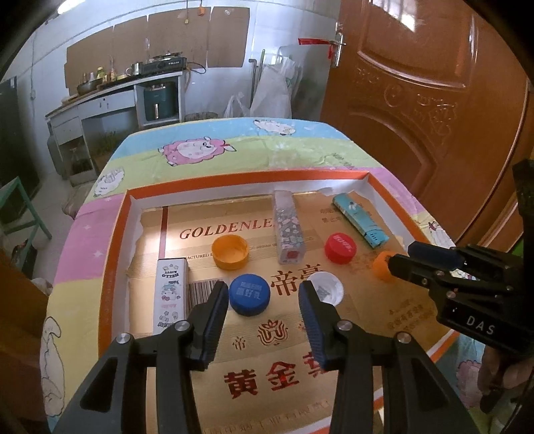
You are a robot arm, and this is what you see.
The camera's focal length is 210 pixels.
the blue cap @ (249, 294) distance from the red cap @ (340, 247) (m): 0.090
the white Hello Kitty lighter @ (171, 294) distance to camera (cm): 12.8
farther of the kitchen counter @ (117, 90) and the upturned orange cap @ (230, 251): kitchen counter
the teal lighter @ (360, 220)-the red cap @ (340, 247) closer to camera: red cap
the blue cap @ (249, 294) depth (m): 0.135
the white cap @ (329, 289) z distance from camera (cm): 14.6
